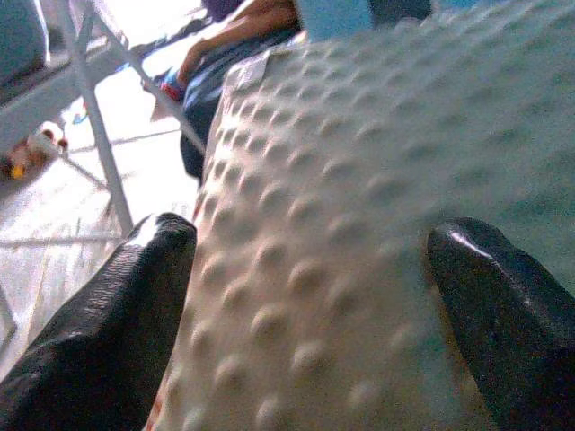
> How far does the spot at pixel (523, 172) lie from the point of view of this shot, in cm? Just the number.
11.0
> The spot at pixel (453, 386) or the white metal frame leg at (94, 125): which one is nearer the camera?
spot at pixel (453, 386)
> The spot at pixel (292, 343) and the spot at pixel (332, 150): how much farther off is the second one, in cm? Just the number.
4.7
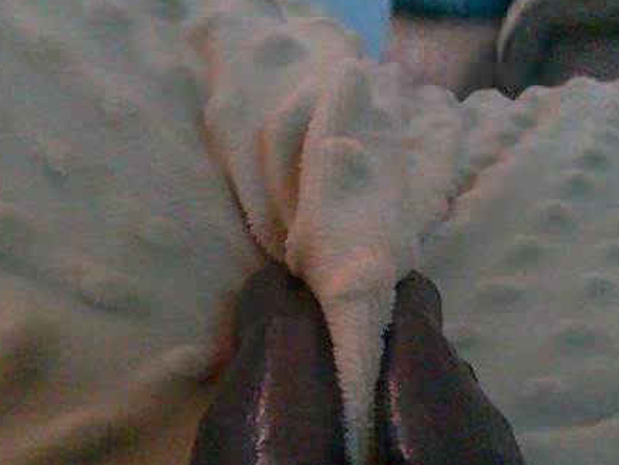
> How far does the fabric at (345, 209) lie from the point of view of this shot, in cm? Just the number.
8.8
> The spot at pixel (441, 386) or the spot at pixel (457, 155): which one is nearer the camera?
spot at pixel (441, 386)
> The spot at pixel (337, 367) and the spot at pixel (558, 450): how much farther off is the second one, in cm? Just the number.
2.0
